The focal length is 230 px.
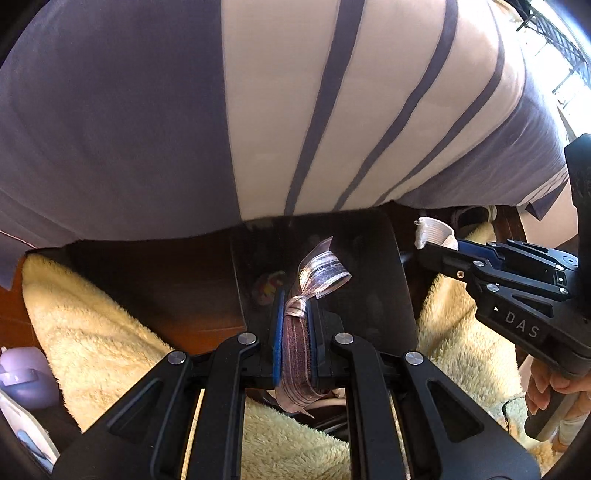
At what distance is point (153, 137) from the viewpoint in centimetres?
8.9

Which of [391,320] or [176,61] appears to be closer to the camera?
[176,61]

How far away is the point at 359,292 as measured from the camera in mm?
234

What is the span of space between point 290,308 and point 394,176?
0.152 meters

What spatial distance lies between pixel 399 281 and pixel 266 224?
0.546 feet

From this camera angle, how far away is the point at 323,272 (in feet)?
0.416

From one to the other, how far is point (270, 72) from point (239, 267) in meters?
0.173

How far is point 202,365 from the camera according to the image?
6.7 cm

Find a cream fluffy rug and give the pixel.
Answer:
[85, 332]

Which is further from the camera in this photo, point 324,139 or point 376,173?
point 376,173

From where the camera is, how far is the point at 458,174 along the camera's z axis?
0.635 ft

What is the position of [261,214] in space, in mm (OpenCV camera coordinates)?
(-33, -23, 218)

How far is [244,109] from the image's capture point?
0.091 metres

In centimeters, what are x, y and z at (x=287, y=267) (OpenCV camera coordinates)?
(-0.9, 2.8, 22.1)

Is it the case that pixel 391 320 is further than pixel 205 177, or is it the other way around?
pixel 391 320

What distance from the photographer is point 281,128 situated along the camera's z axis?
4.29 inches

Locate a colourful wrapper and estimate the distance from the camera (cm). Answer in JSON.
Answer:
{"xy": [268, 288], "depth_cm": 21.2}

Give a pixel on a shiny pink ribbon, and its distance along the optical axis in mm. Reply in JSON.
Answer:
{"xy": [321, 273], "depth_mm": 127}

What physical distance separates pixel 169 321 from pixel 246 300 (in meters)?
0.210

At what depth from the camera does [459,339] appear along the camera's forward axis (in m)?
0.228

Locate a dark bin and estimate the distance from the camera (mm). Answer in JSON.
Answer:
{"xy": [369, 266], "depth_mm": 245}
